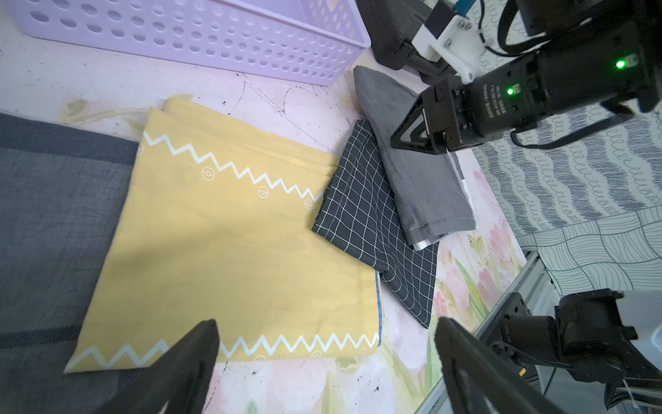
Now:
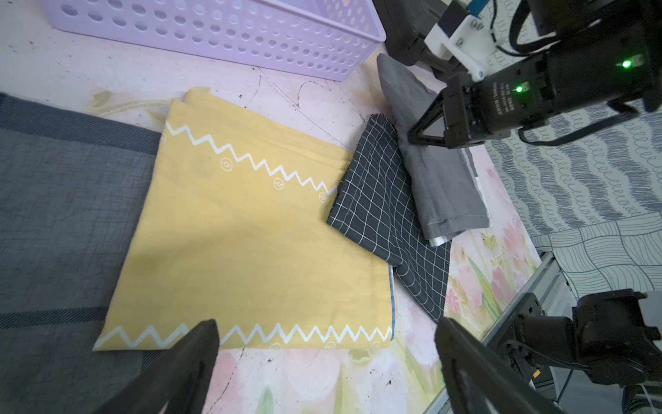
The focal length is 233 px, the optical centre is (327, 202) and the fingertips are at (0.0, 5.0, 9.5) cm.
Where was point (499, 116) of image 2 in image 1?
[491, 119]
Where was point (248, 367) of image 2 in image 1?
[231, 381]
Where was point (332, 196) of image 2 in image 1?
[318, 203]
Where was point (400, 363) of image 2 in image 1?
[387, 368]
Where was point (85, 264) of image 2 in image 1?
[57, 282]
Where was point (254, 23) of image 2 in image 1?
[236, 29]
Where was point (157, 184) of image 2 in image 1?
[134, 196]
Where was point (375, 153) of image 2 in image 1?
[361, 158]
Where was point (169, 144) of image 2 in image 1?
[147, 154]
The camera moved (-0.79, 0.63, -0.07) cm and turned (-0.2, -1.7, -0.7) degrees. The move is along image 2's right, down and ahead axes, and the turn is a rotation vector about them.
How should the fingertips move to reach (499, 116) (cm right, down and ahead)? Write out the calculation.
Match in image 1: (491, 119)
Lens distortion: small
Corrected for the turn = (491, 119) rotated by (0.2, 1.7, 0.7) degrees = (503, 118)
Parallax in x = 503 - 499 = 4 px, too small to triangulate
Estimated depth ≈ 23.2 cm
Right of the camera ≈ 17.2 cm
Down from the camera ≈ -8.0 cm
From the fingertips = (right, down, depth) - fingertips = (17.2, -8.0, 23.2) - (0.0, 5.0, 9.5) = (17.2, -13.0, 13.7) cm
Between the fingers? no
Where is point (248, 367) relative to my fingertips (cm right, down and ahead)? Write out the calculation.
Match in image 1: (231, 381)
Lens distortion: small
Corrected for the turn = (231, 381) rotated by (0.2, 1.7, 0.7) degrees = (237, 376)
Parallax in x = 237 - 248 = -11 px
Pixels from centre = 237 - 327 = -90 px
Depth = (focal length × move right - pixels from centre × move ahead) / parallax = (233 × (-0.79) - (-90) × (-0.07)) / (-11) = (-184.07 - 6.3) / (-11) = -190.37 / (-11) = 17.3 cm
Right of the camera ≈ -5.9 cm
Down from the camera ≈ 11.6 cm
From the fingertips = (right, down, depth) - fingertips = (-5.9, 11.6, 17.3) - (0.0, 5.0, 9.5) = (-5.9, 6.6, 7.8) cm
Between the fingers? no
